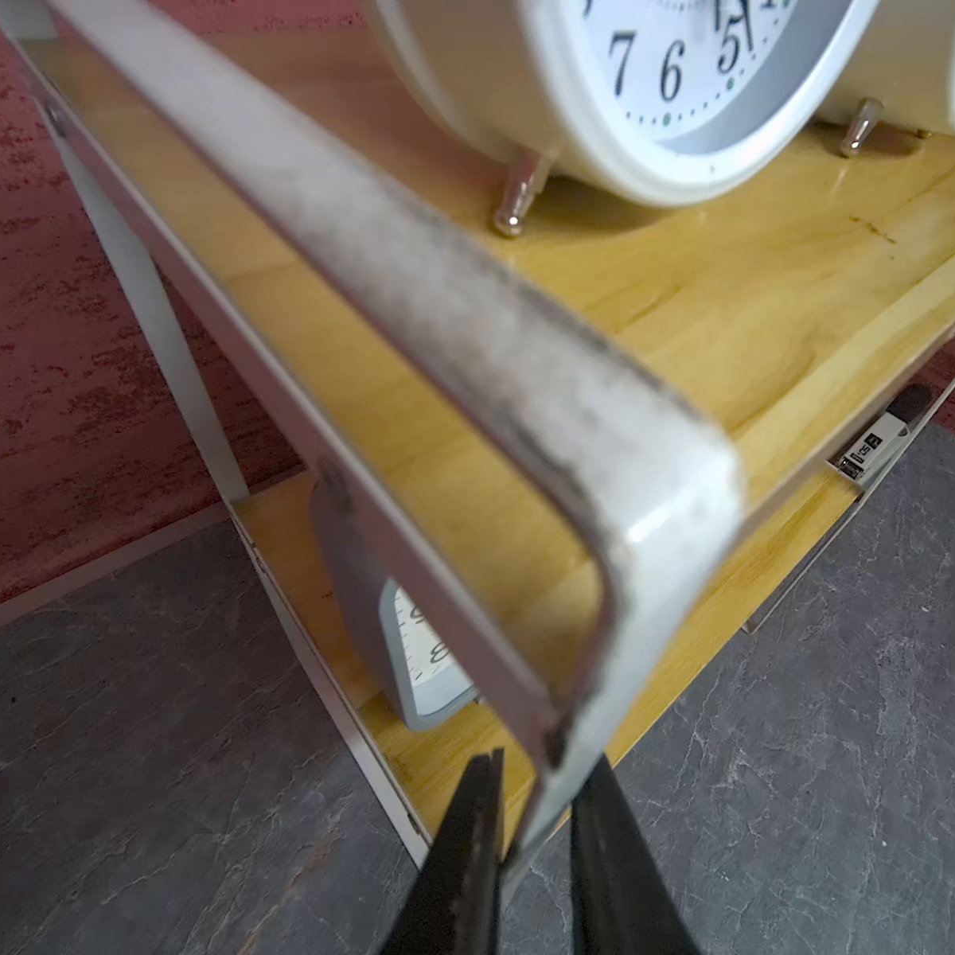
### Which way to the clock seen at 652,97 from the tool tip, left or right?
Looks like right.

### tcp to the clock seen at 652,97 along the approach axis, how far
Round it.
0.04 m.

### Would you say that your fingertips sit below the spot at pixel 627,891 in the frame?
No.

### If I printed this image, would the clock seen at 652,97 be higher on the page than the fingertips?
Yes.

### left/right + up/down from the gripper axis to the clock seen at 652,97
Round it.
It's 0.02 m right and 0.10 m up in the gripper's frame.

